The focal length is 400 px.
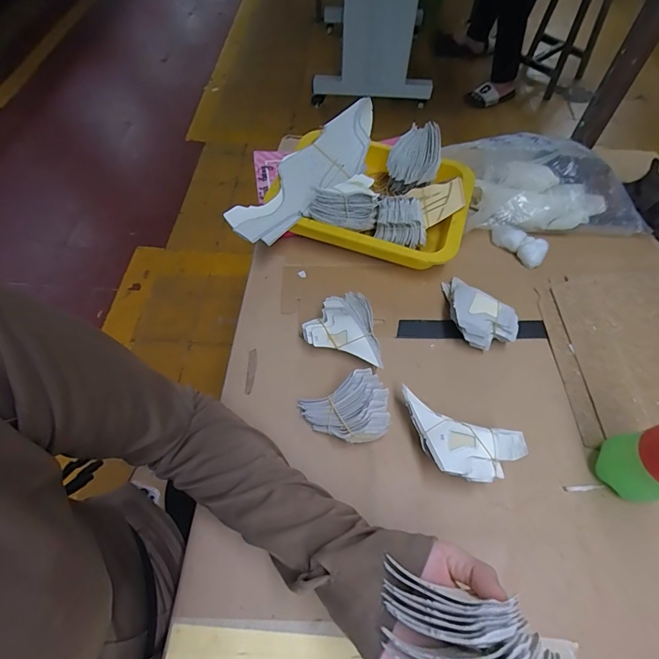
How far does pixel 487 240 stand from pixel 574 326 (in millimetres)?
159

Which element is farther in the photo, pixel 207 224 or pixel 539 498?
pixel 207 224

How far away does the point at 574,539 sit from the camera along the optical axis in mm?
373

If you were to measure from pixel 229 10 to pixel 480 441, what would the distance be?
2.469 meters

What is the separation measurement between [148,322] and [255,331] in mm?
909

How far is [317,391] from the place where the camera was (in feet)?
1.447

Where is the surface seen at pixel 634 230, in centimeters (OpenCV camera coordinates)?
(40.8, -13.2, 53.8)

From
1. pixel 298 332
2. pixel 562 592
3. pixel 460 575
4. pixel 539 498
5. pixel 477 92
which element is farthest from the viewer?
pixel 477 92

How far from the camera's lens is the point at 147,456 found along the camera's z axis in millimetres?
353

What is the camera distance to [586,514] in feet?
1.260

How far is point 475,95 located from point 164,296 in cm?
157.2

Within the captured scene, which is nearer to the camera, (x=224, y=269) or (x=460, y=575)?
(x=460, y=575)

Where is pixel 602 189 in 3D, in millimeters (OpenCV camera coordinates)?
(361, -185, 531)

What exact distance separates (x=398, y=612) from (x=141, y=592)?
25.8 centimetres

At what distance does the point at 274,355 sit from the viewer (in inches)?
18.66

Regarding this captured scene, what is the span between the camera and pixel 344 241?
1.679ft

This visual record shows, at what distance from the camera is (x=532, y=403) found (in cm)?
44.0

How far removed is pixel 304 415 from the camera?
16.72 inches

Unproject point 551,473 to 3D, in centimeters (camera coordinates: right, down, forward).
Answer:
(22.3, 14.5, 40.4)

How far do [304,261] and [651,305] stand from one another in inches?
17.09

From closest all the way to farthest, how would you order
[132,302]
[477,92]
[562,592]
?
1. [562,592]
2. [132,302]
3. [477,92]

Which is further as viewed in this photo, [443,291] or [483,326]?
[443,291]

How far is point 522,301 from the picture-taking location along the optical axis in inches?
19.84
